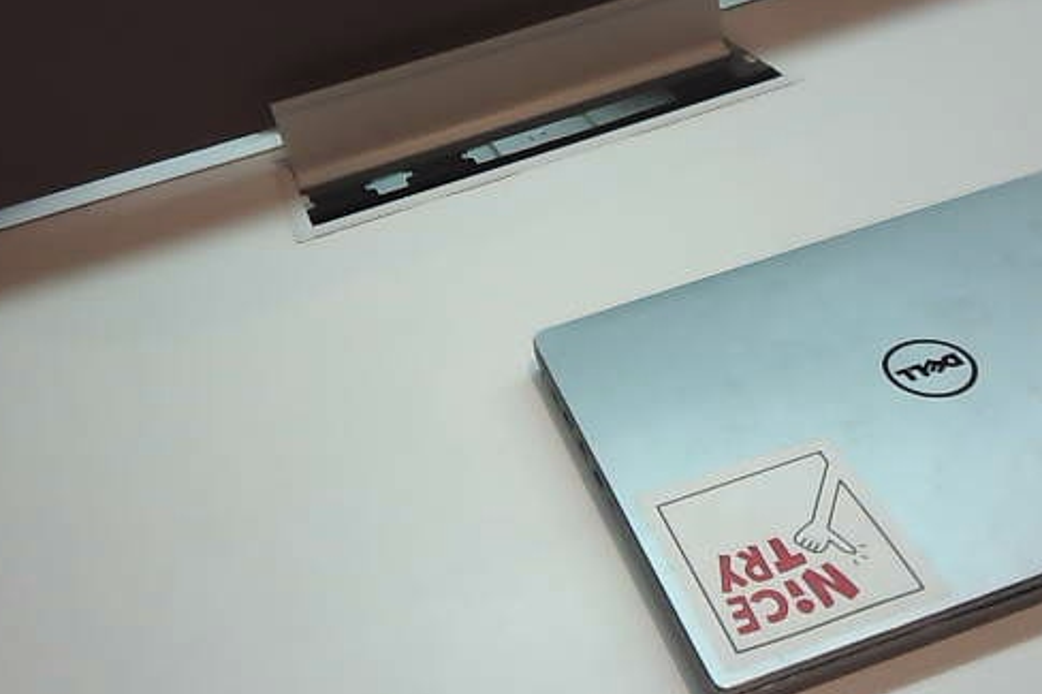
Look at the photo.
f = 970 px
The silver laptop would linger in the frame longest under a pan in which direction, left or right?
A) left
B) right
B)
If the wrist turned the camera away from the silver laptop, would it be turning left or right?
A) left
B) right
A)
